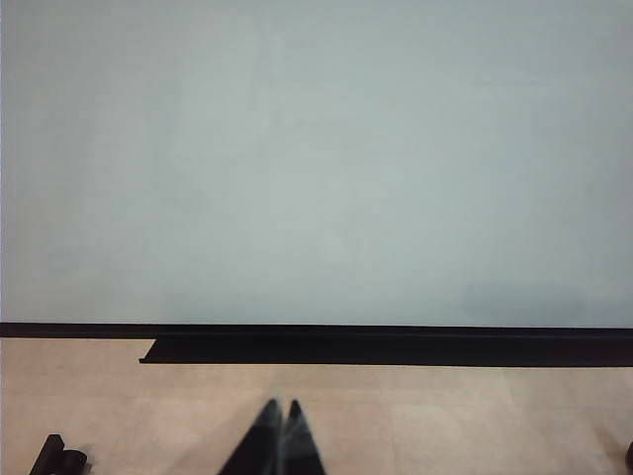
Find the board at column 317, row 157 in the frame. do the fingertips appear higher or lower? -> lower
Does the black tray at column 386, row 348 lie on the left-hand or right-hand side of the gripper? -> right
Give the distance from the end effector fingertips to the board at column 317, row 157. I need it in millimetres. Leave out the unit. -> 372
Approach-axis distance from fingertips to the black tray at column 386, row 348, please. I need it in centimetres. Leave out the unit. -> 31.8
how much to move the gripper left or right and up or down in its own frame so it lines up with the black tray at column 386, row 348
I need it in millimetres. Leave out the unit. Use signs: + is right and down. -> 75, 274
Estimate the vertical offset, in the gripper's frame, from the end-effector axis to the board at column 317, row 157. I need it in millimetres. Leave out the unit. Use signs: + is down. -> 67
